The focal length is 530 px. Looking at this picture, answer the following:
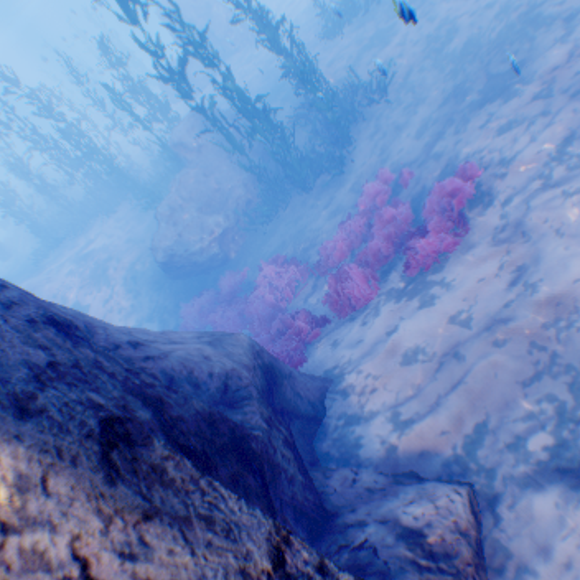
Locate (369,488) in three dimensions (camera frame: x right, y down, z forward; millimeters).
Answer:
(872, 2165, 5685)

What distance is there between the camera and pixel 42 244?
100 feet

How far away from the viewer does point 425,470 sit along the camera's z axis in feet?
20.2

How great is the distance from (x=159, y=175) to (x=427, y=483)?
63.8 ft

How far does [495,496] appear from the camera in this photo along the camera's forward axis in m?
5.55

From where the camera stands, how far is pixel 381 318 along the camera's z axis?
8.88m

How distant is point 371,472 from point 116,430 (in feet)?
12.3

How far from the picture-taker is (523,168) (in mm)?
8949

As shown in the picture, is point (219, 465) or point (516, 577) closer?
point (219, 465)

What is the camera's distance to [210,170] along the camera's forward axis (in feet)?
62.1

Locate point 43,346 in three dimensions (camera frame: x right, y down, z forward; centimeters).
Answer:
(-183, 43, 392)

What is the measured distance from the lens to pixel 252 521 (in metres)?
2.94

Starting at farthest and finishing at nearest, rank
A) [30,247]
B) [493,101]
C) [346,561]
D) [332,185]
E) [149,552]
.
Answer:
[30,247], [332,185], [493,101], [346,561], [149,552]

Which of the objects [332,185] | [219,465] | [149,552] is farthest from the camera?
[332,185]

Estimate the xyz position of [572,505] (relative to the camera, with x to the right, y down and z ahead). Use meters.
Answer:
(2.77, 2.11, 5.11)

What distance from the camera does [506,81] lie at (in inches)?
442

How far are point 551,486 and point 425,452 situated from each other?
4.71 feet

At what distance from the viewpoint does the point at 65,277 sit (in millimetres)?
22348

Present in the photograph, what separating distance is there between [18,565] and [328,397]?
5.92 m

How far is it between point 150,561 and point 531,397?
5.08 metres

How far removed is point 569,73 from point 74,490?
10.8 m

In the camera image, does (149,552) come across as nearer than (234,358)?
Yes

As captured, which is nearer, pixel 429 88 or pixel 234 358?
pixel 234 358
